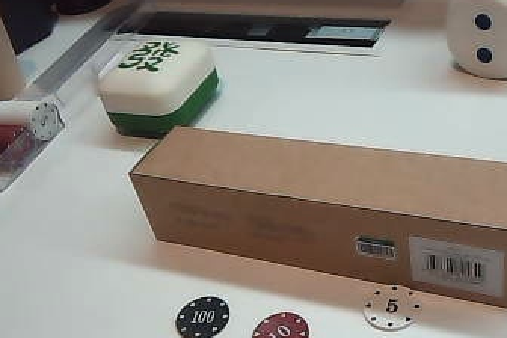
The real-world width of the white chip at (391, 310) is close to 3.7 cm.
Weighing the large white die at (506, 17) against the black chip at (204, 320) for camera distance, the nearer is the black chip.
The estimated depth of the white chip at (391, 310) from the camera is 45.5 cm.
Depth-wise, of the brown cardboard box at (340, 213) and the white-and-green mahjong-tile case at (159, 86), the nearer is the brown cardboard box.
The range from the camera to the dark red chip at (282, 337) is 45.5 cm.
